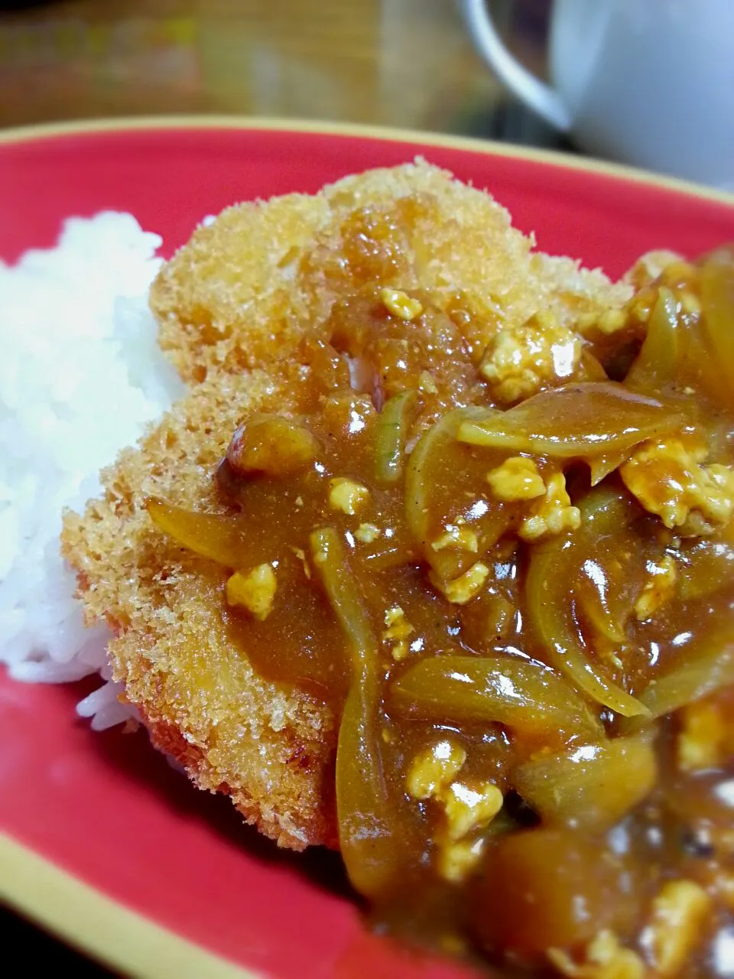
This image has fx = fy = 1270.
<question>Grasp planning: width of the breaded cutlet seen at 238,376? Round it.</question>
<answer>roughly 10 cm</answer>
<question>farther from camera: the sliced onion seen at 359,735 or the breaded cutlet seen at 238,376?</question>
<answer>the breaded cutlet</answer>
